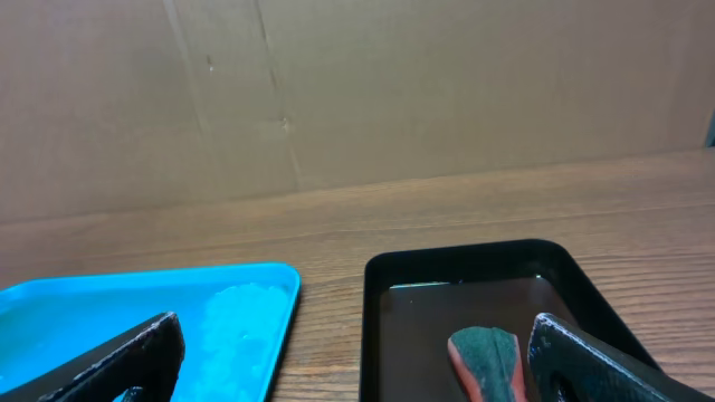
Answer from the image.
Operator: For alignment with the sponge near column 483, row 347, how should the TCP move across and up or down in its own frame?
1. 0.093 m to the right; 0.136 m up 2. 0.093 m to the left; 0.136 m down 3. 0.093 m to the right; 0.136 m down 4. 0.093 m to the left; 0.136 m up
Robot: 3.
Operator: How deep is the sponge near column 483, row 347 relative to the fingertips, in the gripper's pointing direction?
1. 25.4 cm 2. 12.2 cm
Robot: 2.
